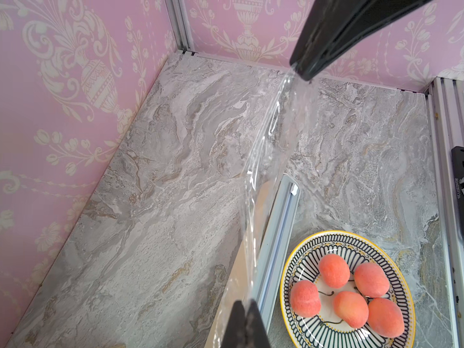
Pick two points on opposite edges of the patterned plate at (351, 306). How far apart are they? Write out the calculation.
Physical size ≈ 20.7 cm
Opposite edges: (281, 306), (413, 306)
Size in pixels = 413 − 281 = 132 px
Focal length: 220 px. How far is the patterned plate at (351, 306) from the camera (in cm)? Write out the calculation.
Depth = focal length × physical size ÷ size in pixels = 220 × 20.7 ÷ 132 = 34.5 cm
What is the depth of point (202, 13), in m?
0.603
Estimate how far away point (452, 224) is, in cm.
42.1
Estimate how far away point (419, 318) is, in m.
0.359
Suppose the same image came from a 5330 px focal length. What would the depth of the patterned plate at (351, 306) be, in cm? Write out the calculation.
Depth = focal length × physical size ÷ size in pixels = 5330 × 20.7 ÷ 132 = 835.8 cm
